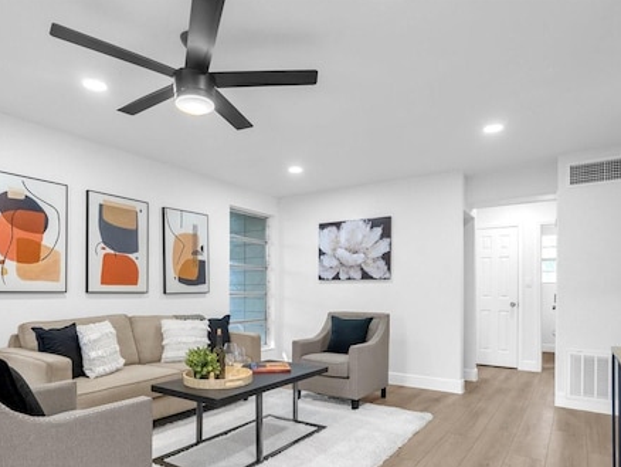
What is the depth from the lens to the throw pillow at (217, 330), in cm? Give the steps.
Edges: (223, 316), (223, 346)
Physical span across the view ≈ 32.0 cm
Apparent span = 346 - 316 = 30 px
Focal length ≈ 420 px
Depth = focal length × physical span / apparent span = 420 × 32.0 / 30 = 448.0 cm
